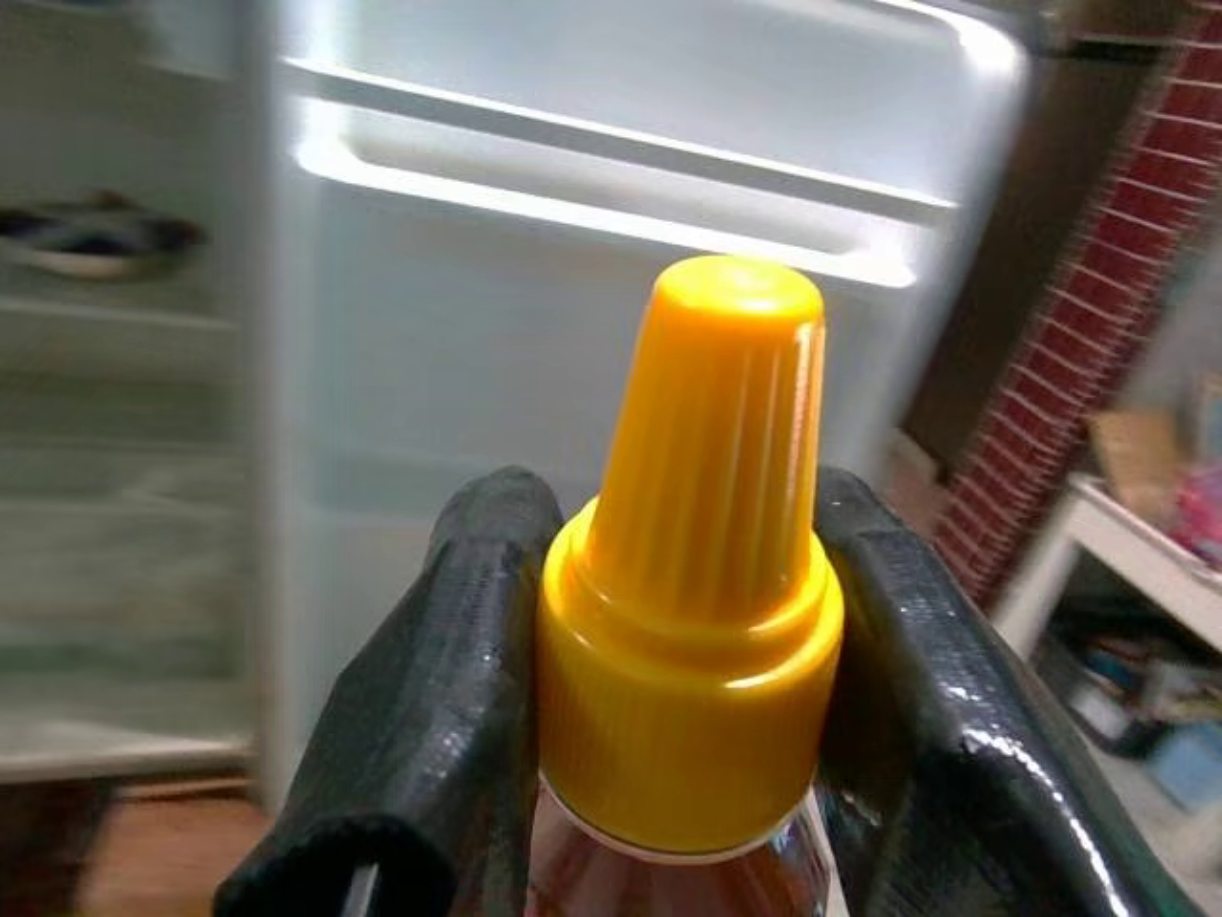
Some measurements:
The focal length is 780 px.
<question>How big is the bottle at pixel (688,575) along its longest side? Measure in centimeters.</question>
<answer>5.6 cm</answer>
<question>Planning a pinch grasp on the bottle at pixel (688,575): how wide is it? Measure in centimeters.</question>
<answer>2.6 cm</answer>
